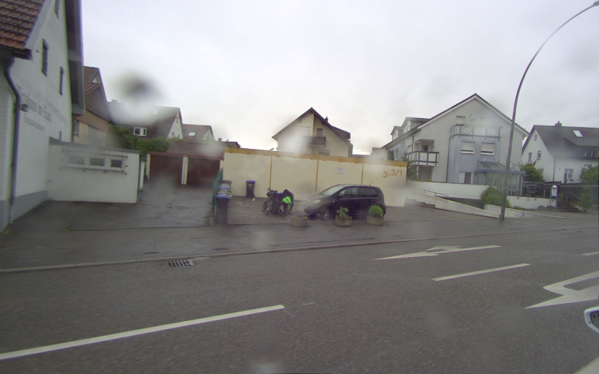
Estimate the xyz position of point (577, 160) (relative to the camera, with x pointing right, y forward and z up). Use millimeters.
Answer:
(36922, 41145, 3711)

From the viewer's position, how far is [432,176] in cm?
3172

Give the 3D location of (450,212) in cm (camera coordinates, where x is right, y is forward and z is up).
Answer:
(844, 1739, -128)

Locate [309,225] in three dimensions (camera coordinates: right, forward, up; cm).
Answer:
(27, 1083, -122)

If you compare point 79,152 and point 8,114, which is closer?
point 8,114

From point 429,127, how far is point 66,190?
99.7ft

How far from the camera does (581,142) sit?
41238 millimetres

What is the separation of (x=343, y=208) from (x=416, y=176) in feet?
81.4

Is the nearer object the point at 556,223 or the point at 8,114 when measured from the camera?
the point at 8,114

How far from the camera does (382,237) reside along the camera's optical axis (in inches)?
376

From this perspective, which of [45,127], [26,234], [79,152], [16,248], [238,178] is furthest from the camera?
[238,178]

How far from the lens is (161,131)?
3916 centimetres

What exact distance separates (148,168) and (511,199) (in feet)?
104

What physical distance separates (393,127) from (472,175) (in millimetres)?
15222

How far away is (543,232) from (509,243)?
4.23m

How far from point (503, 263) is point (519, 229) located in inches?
310

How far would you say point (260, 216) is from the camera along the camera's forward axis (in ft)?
39.3

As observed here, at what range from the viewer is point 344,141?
40534 mm

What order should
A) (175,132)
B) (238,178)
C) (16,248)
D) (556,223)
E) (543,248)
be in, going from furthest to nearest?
(175,132), (238,178), (556,223), (543,248), (16,248)

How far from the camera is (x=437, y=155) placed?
31.7 metres

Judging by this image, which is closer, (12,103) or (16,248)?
(16,248)

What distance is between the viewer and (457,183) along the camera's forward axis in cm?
2867

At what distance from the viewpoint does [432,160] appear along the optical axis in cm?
3076
